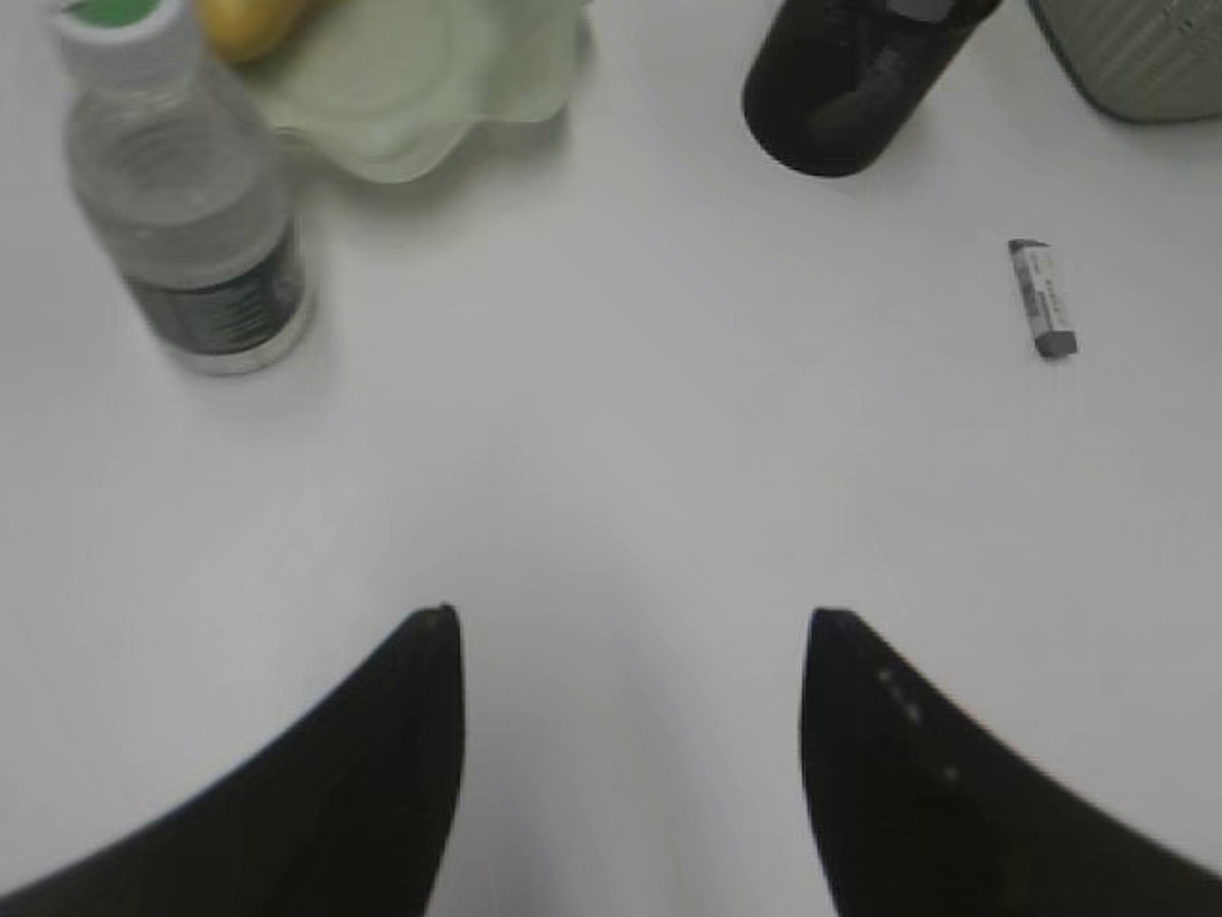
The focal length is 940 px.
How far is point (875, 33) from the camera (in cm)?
37.4
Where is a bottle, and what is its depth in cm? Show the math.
Position in the image: (180, 186)
Edges: (84, 212), (272, 141)
Span in the image = sqrt((272 - 84)^2 + (212 - 141)^2) = 201 px
Physical span: about 5.7 cm
Distance = focal length * physical span / span in the image = 940 * 5.7 / 201 = 26.7 cm
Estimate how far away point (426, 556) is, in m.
0.355
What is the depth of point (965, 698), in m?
0.377
